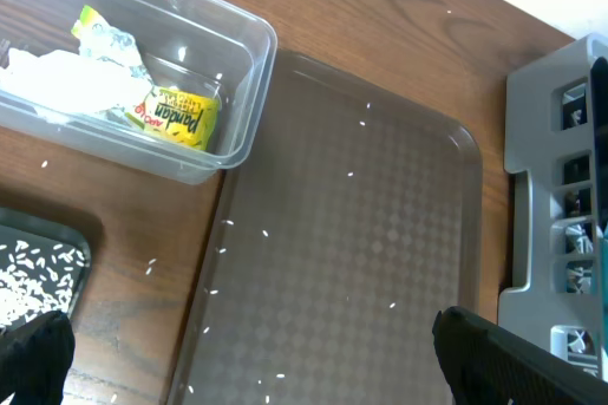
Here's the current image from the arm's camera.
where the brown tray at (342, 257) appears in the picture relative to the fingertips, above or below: above
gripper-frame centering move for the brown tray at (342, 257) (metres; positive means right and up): [0.087, -0.155]
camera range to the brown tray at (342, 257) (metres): 0.385
